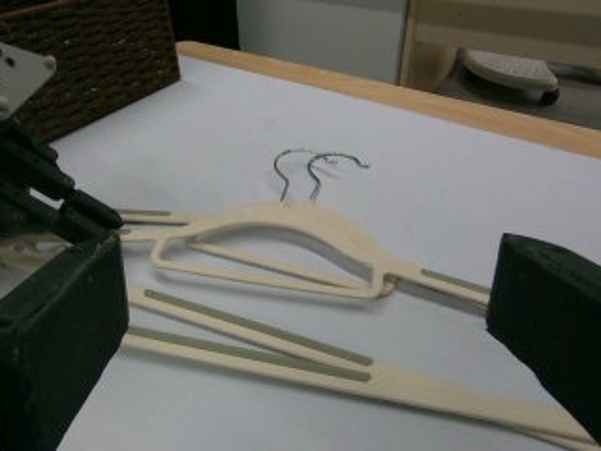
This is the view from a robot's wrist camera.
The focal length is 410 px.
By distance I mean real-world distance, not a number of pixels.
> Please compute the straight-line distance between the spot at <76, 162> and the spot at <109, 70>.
124 mm
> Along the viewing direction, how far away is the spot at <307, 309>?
254 mm
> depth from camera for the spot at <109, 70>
438 mm
